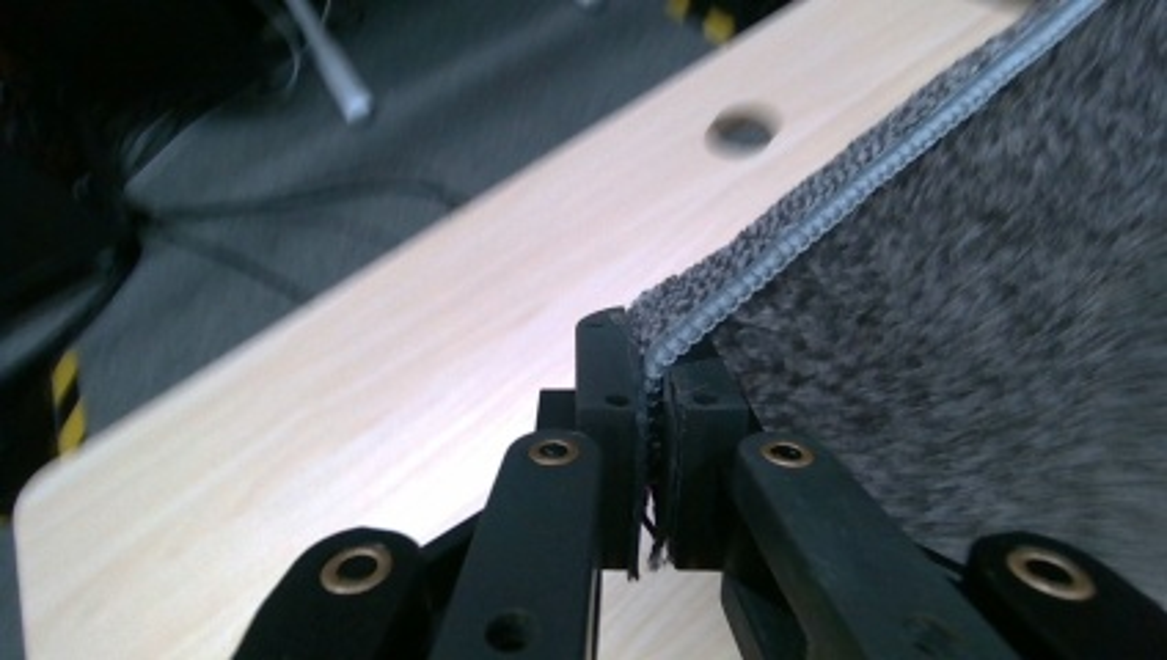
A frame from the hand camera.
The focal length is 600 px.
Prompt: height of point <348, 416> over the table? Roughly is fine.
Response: 0 inches

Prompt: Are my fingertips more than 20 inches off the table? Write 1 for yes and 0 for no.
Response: 0

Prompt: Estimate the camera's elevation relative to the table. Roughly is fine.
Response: 13 inches

